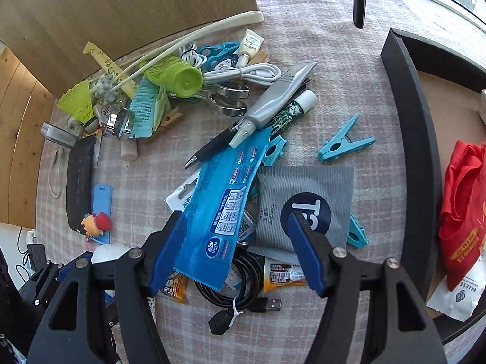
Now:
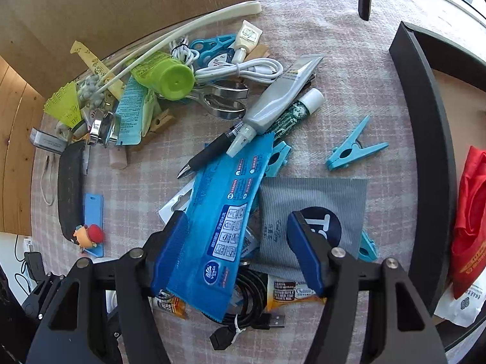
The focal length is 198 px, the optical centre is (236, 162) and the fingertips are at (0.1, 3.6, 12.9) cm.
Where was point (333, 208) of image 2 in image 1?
[324, 194]
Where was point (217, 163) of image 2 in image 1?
[221, 154]
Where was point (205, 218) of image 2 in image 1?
[209, 201]
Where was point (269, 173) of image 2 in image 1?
[267, 163]
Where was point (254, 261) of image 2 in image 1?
[252, 244]
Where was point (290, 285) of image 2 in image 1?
[285, 267]
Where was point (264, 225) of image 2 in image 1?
[260, 208]
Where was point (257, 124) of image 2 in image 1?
[256, 120]
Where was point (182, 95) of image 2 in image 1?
[192, 93]
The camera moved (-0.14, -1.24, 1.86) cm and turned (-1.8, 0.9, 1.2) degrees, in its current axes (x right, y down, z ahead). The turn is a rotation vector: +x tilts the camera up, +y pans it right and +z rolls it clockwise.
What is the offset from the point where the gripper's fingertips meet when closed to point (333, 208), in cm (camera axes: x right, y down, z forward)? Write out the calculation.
Match in image 1: (324, 194)
Lens distortion: too large to triangulate
Depth ≈ 11.4 cm
Right of the camera ≈ 6.2 cm
Down from the camera ≈ 2.9 cm
From the fingertips = (right, down, depth) − fingertips = (6.2, 2.9, 11.4) − (0.1, 3.6, 12.9) = (6.1, -0.7, -1.5) cm
Between the fingers? no
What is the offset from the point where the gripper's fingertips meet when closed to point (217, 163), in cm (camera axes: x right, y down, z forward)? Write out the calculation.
Match in image 1: (221, 154)
Lens distortion: small
With the camera's turn undone = (221, 154) rotated by (1.8, -0.9, -1.2) degrees = (218, 148)
Disparity in y = 148 − 163 = -15 px
Pixels from centre = 148 − 162 = -14 px
Depth = (focal length × move down − pixels from centre × move ahead) / disparity = (198 × (-1.24) − (-14) × 1.86) / (-15) = (-245.52 − (-26.04)) / (-15) = -219.48 / (-15) = 14.6 cm
Right of the camera = (x − centre x) × depth / focal length = (217 − 236) × 14.6 / 198 = -1.4 cm
Down from the camera = (y − centre y) × depth / focal length = (163 − 162) × 14.6 / 198 = 0.1 cm
From the fingertips = (right, down, depth) − fingertips = (-1.4, 0.1, 14.6) − (0.1, 3.6, 12.9) = (-1.5, -3.5, 1.7) cm
Between the fingers? no
